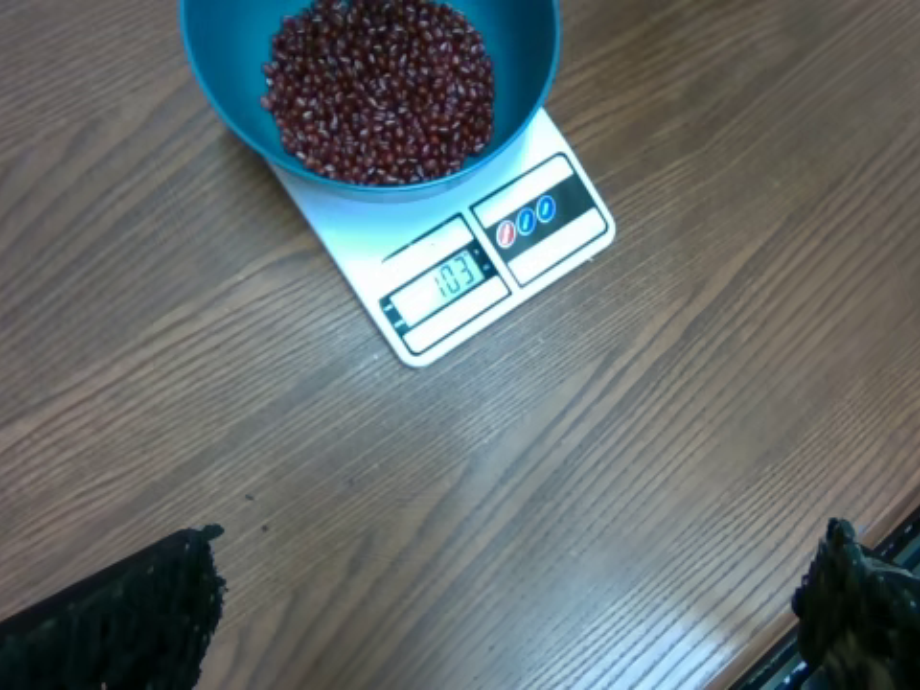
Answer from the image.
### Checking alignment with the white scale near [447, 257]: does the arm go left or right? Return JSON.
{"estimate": "left"}

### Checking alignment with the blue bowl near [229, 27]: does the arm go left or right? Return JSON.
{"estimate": "left"}

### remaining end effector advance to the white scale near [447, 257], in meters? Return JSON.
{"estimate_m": 0.27}

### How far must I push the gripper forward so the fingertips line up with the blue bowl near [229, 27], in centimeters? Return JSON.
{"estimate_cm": 26}

